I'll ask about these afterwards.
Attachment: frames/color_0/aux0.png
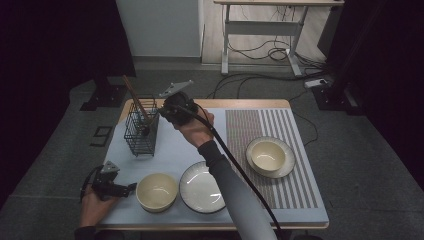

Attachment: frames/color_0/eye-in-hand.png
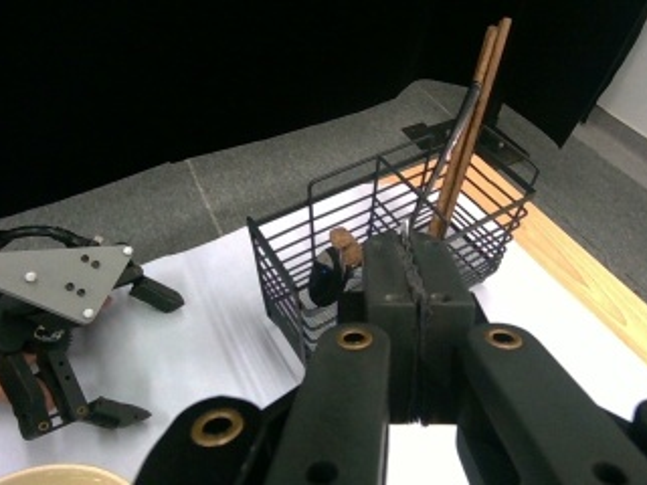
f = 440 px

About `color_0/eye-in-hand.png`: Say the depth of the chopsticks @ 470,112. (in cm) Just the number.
33.3
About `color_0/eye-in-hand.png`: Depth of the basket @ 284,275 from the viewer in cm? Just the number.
26.0
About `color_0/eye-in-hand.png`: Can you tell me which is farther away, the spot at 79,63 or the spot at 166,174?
spot at 166,174
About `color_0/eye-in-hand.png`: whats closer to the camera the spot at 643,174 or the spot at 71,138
spot at 71,138
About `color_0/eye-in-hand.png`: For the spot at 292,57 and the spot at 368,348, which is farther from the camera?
spot at 292,57
